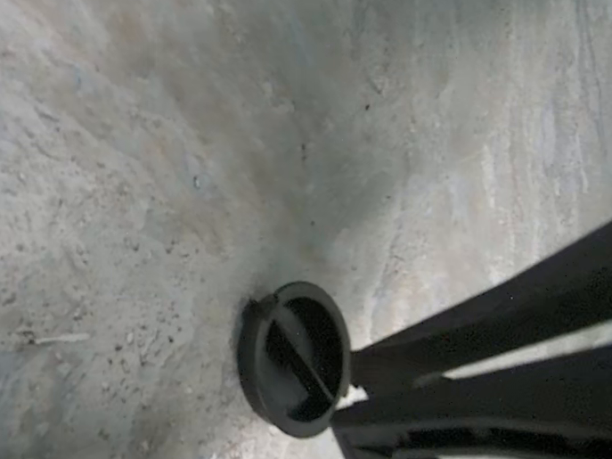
(1) Which is closer to where the photo was taken from, the plug at (296, 357) or the spot at pixel (101, 86)?
Solution: spot at pixel (101, 86)
(2) What is the direct line distance between the spot at pixel (101, 86) and the plug at (296, 357) in cm? Number only.
Solution: 7.7
(3) Between the spot at pixel (175, 408) and the spot at pixel (83, 373), how far is it in cm? Number only.
Solution: 2.5
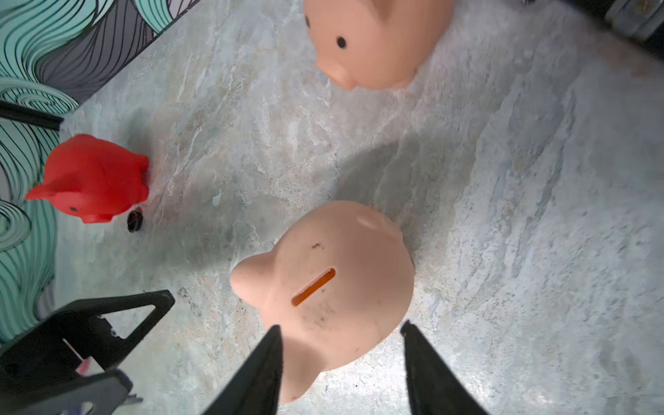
(4) Which is closer to where the photo was taken from, the spot at pixel (135, 109) or the spot at pixel (528, 116)?
Solution: spot at pixel (528, 116)
(5) What is the direct line distance between the spot at pixel (324, 175) and the small black plug at (135, 220) in cm? Number only.
Solution: 35.0
(6) Between the spot at pixel (243, 155) and the spot at pixel (528, 116), how far is it in cm? Number only.
Solution: 30.3
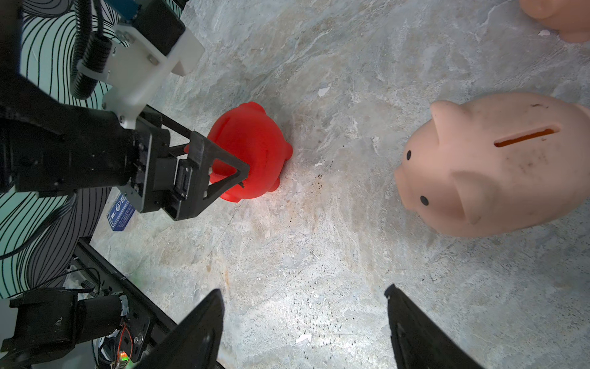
(7) Which is closer to where the photo was taken from, the spot at pixel (517, 21) or the peach-pink piggy bank at (495, 179)?
Solution: peach-pink piggy bank at (495, 179)
(8) What is the direct line distance between the peach-pink piggy bank at (495, 179) and the spot at pixel (401, 203) in cm? Number only.
Solution: 11.3
(9) Between the spot at pixel (517, 21) and the spot at pixel (211, 18), how far is it in cm? Number only.
Solution: 60.8
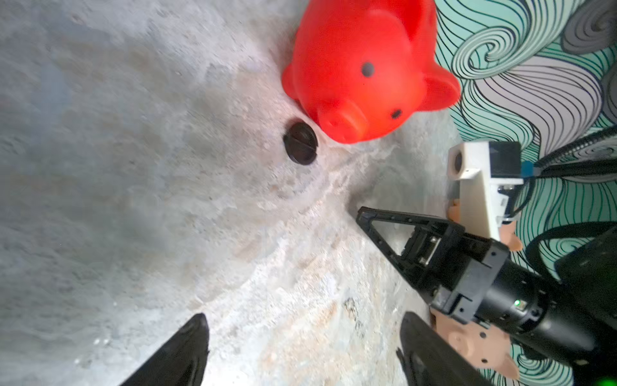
(10) Which is closer to where the photo was taken from, the black plug at (301, 143) or the red pig at (367, 66)?
Solution: red pig
(11) What is the direct line distance between the red pig at (367, 66) and the black plug at (301, 143) in cm? Number only.
Solution: 7.9
(12) Between the spot at pixel (409, 258) and the spot at pixel (314, 135), how far is it in cm? Number only.
Solution: 14.5
